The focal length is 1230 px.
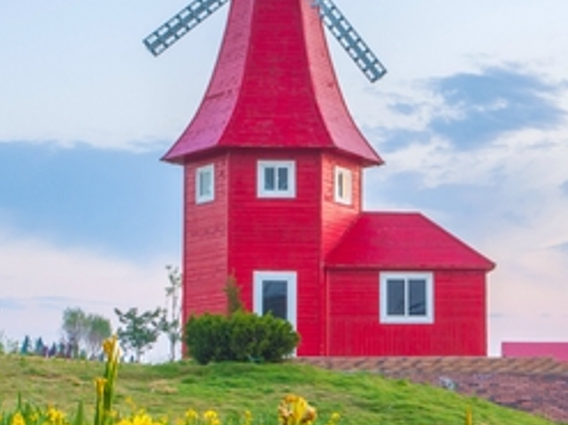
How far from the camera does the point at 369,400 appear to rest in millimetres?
18201

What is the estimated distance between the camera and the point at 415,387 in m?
21.7

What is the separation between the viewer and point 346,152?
91.6ft

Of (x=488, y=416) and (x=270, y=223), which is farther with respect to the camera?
(x=270, y=223)

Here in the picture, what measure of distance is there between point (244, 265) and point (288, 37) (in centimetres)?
523

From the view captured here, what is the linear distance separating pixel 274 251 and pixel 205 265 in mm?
1916

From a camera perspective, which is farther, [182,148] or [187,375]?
[182,148]

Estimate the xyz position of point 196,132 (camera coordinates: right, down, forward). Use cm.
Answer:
(-194, -182, 2876)

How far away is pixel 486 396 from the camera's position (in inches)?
984

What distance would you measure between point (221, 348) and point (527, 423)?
670cm

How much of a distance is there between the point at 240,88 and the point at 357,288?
17.1 ft

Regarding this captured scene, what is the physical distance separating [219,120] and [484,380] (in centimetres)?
832

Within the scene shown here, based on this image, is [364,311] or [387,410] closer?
[387,410]

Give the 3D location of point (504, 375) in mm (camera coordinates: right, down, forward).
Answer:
(4604, 3425, 25455)

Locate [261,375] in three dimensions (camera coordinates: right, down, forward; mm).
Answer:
(-377, 2749, 20957)

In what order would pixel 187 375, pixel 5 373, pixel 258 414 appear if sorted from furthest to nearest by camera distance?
pixel 187 375 > pixel 5 373 > pixel 258 414

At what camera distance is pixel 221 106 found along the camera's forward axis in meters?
28.5

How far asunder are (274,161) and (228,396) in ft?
34.3

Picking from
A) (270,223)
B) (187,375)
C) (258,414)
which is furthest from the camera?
(270,223)

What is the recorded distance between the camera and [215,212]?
28.4 metres

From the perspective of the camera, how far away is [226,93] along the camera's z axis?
28630 millimetres

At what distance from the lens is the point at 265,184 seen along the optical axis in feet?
90.9

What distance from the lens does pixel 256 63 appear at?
28.4 m
